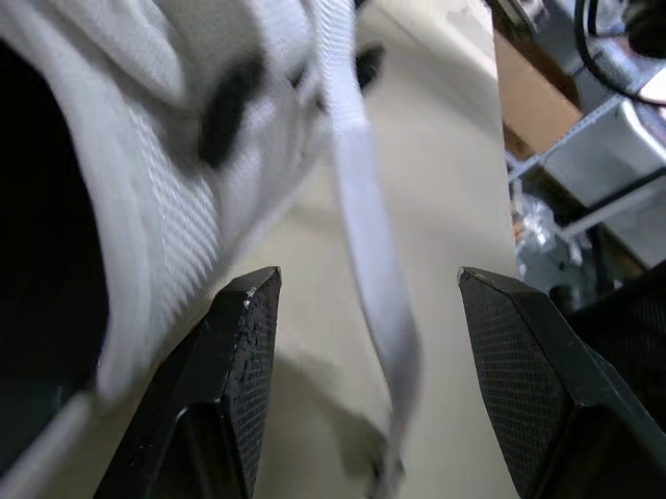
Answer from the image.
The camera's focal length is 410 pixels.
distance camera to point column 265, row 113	7.2 cm
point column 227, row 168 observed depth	6.8 cm
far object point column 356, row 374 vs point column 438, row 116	point column 438, row 116
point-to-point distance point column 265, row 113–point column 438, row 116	18.8 cm
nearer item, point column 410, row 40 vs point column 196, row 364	point column 196, row 364
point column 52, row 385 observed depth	6.2 cm
